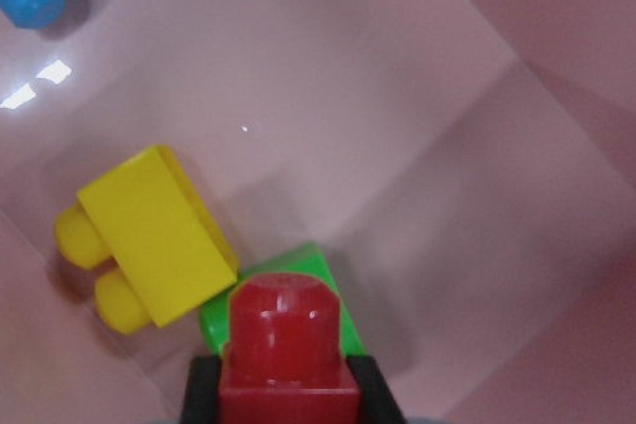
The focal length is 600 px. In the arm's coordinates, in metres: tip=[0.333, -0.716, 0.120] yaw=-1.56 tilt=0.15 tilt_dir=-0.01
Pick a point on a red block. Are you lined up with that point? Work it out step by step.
Red block: pixel (289, 394)
Going straight down, the gripper lands at: (282, 392)
Offset right in the picture ≈ 0.000 m
Offset up in the picture ≈ 0.008 m
Picture right, in the arm's axes = (cos(yaw), sin(yaw)) = (cos(-1.56), sin(-1.56)) = (0.011, -1.000)
Picture up, in the arm's axes = (-sin(yaw), cos(yaw)) = (1.000, 0.011)
Move = offset right · picture right + offset up · picture up = 0.000 · (0.011, -1.000) + 0.008 · (1.000, 0.011) = (0.008, 0.000) m
Goal = tip + move = (0.333, -0.716) + (0.008, 0.000) = (0.341, -0.716) m
Distance to move = √(0.008² + 0.000²) = 0.008 m
Lined up (within 0.02 m)? 0.008 < 0.02, so yes
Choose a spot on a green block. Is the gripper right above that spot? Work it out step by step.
Green block: pixel (306, 259)
Going straight down, the gripper lands at: (282, 392)
Offset right in the picture ≈ 0.016 m
Offset up in the picture ≈ 0.027 m
Picture right, in the arm's axes = (cos(yaw), sin(yaw)) = (cos(-1.56), sin(-1.56)) = (0.011, -1.000)
Picture up, in the arm's axes = (-sin(yaw), cos(yaw)) = (1.000, 0.011)
Move = offset right · picture right + offset up · picture up = 0.016 · (0.011, -1.000) + 0.027 · (1.000, 0.011) = (0.027, -0.016) m
Goal = tip + move = (0.333, -0.716) + (0.027, -0.016) = (0.360, -0.732) m
Distance to move = √(0.027² + (-0.016)²) = 0.031 m
Lined up (within 0.02 m)? 0.031 ≥ 0.02, so no
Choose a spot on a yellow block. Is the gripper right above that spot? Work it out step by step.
Yellow block: pixel (150, 219)
Going straight down, the gripper lands at: (282, 392)
Offset right in the picture ≈ -0.047 m
Offset up in the picture ≈ 0.045 m
Picture right, in the arm's axes = (cos(yaw), sin(yaw)) = (cos(-1.56), sin(-1.56)) = (0.011, -1.000)
Picture up, in the arm's axes = (-sin(yaw), cos(yaw)) = (1.000, 0.011)
Move = offset right · picture right + offset up · picture up = -0.047 · (0.011, -1.000) + 0.045 · (1.000, 0.011) = (0.044, 0.047) m
Goal = tip + move = (0.333, -0.716) + (0.044, 0.047) = (0.377, -0.669) m
Distance to move = √(0.044² + 0.047²) = 0.064 m
Lined up (within 0.02 m)? 0.064 ≥ 0.02, so no
